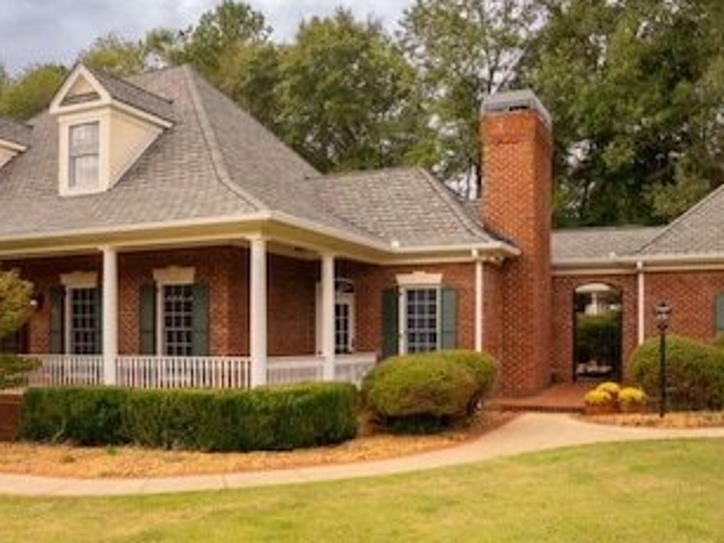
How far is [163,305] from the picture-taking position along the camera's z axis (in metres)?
14.1

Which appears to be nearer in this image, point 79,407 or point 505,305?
point 79,407

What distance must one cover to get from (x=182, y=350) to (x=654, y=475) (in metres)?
8.95

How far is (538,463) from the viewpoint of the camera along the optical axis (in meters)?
9.05

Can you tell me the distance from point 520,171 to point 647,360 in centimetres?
518

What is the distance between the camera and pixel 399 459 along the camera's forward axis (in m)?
9.69

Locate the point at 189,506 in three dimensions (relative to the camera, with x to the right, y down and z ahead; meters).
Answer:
(-1.72, 2.35, 7.04)

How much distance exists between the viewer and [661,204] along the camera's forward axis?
28.9 meters

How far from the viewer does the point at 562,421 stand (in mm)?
13088

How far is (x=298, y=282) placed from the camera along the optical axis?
50.1 ft

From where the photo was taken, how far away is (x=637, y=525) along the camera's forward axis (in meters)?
6.12

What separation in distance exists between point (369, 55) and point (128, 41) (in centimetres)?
1456

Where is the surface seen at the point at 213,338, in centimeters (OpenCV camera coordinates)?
(-277, 128, 1343)

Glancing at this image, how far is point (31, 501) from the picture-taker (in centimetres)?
733

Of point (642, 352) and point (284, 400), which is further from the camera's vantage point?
point (642, 352)

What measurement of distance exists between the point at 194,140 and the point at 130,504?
9.16 meters

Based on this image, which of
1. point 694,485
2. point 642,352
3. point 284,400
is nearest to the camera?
point 694,485

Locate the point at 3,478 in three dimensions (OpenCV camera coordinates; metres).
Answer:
(-4.38, 2.53, 8.62)

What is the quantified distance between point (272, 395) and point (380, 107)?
1055 inches

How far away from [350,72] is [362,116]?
2.06m

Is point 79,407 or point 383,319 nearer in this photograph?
point 79,407

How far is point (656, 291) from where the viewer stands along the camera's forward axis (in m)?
17.6

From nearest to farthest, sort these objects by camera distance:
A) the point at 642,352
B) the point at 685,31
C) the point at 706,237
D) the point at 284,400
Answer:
the point at 284,400
the point at 642,352
the point at 706,237
the point at 685,31
